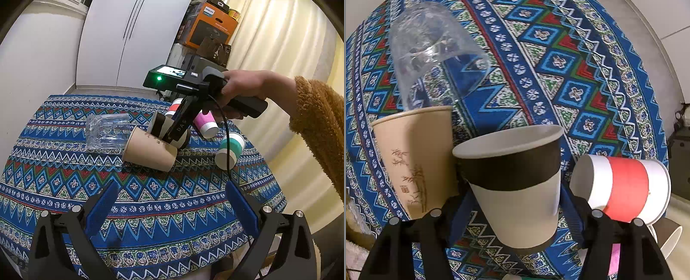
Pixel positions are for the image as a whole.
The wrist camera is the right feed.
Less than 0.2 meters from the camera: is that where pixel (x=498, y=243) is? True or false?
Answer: True
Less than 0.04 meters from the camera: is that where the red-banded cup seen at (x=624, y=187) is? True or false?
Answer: False
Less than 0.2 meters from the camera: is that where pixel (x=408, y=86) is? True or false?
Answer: True
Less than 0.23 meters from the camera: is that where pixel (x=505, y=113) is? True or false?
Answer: True
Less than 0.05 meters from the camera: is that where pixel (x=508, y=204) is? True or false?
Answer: False
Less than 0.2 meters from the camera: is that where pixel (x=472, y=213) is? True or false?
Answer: True
